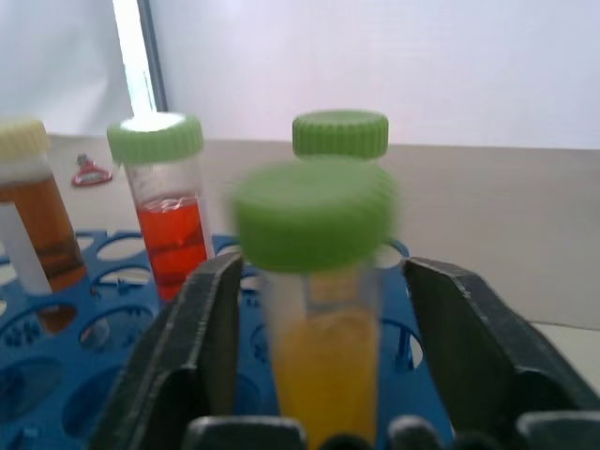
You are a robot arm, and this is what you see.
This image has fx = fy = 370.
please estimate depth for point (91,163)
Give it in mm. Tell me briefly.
Point (91,163) sits 541 millimetres from the camera.
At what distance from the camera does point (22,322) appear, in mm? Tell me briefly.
The z-distance from the camera to point (22,322) is 163 millimetres.
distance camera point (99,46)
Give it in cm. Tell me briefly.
Point (99,46) lies at roughly 86.2 centimetres from the camera.
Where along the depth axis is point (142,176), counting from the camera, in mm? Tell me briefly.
From where the picture was taken, point (142,176) is about 144 millimetres away.
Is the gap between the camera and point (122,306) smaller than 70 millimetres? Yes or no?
no
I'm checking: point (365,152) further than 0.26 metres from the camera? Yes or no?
no
